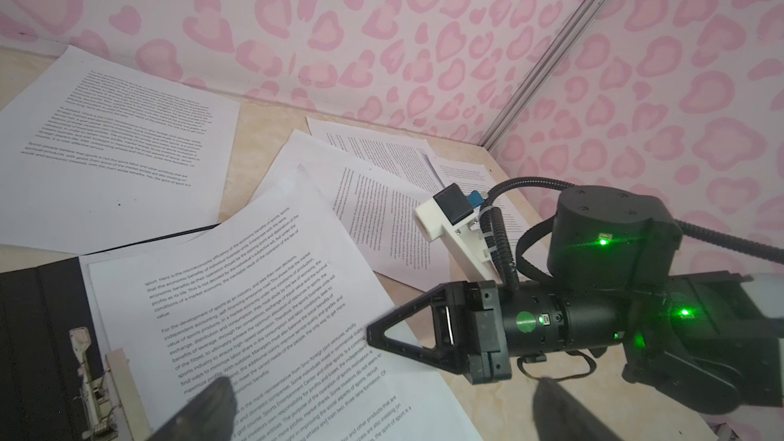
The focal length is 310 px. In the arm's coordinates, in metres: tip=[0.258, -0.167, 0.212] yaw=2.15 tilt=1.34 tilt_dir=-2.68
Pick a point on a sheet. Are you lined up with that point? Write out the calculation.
Sheet: pixel (94, 168)
Going straight down, the gripper lands: below the image
Gap right in the image ≈ -0.227 m
Gap up in the image ≈ 0.238 m
Image right, in the arm's axes = (cos(yaw), sin(yaw)) = (cos(2.15), sin(2.15)) = (-0.547, 0.837)
Image up, in the arm's axes = (-sin(yaw), cos(yaw)) = (-0.837, -0.547)
Move = gap right × image right + gap up × image up = -0.227 × (-0.547, 0.837) + 0.238 × (-0.837, -0.547) = (-0.075, -0.320) m
New position = tip + move = (0.258, -0.167) + (-0.075, -0.320) = (0.183, -0.487) m
Length of the move = √((-0.075)² + (-0.320)²) = 0.329 m
Lined up (within 0.02 m)? 0.329 ≥ 0.02, so no
